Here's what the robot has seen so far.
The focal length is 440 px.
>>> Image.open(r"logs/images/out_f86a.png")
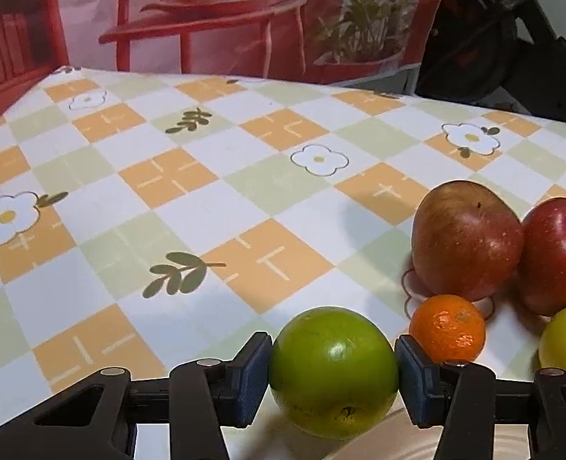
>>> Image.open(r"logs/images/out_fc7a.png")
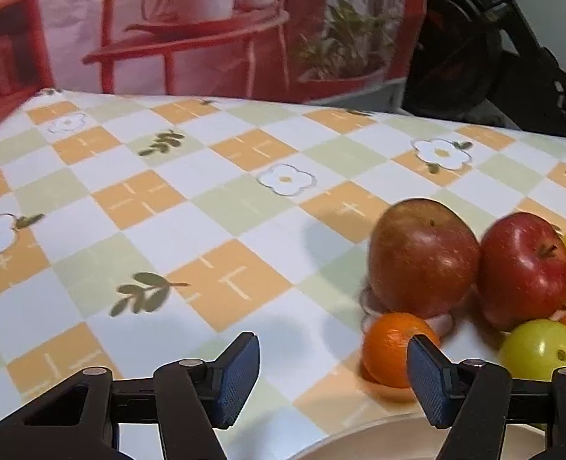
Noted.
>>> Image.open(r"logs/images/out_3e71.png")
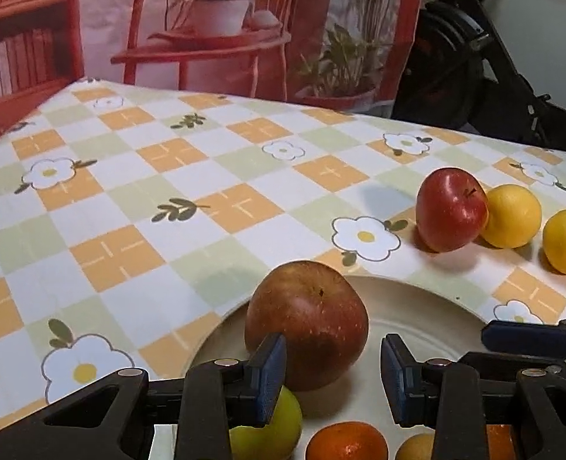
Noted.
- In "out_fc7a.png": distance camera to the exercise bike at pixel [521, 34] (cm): 100.8
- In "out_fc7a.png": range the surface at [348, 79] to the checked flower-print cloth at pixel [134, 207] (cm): 93.8
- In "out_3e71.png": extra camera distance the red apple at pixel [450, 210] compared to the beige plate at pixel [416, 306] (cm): 4.3
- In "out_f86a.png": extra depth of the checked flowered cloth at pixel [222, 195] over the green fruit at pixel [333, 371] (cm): 16.1
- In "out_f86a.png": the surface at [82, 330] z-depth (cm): 20.6
